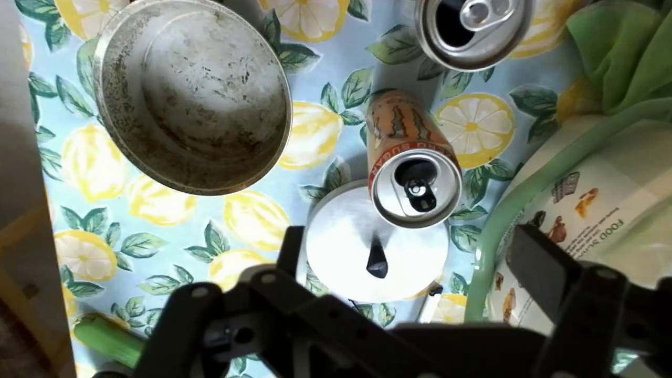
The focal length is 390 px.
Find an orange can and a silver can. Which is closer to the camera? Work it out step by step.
Orange can: at (413, 167), depth ≈ 22.8 cm
Silver can: at (472, 30), depth ≈ 18.9 cm
Depths: 18.9 < 22.8
Answer: silver can
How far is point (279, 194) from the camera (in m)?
0.41
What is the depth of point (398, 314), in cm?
47.8
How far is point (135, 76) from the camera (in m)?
0.35
